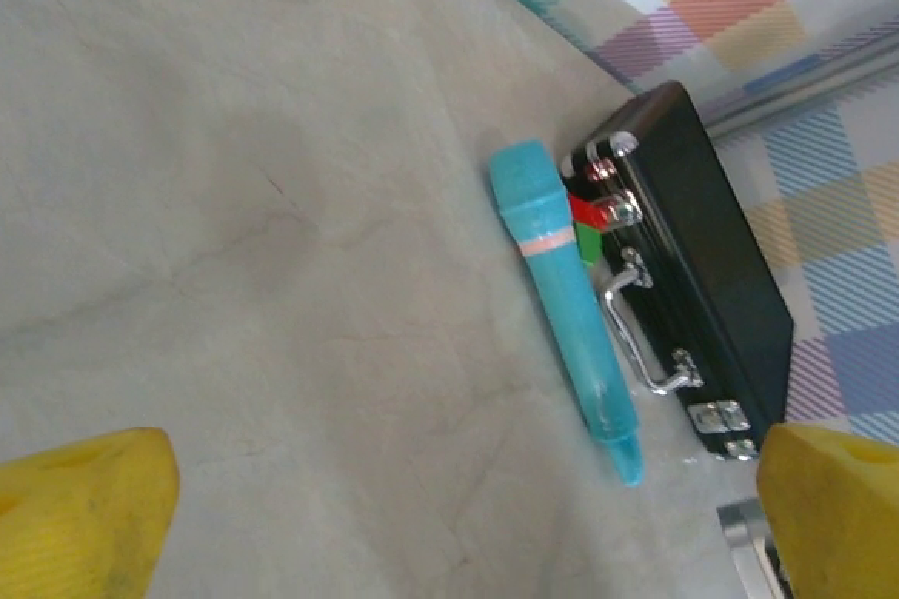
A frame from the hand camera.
To push the black case located at (701, 277) aside, should the gripper travel along the left or right part of the frame?
right
Drag the black case located at (701, 277) horizontally toward the nearest side edge of the frame. Which of its sides is at the front, left or right?
right
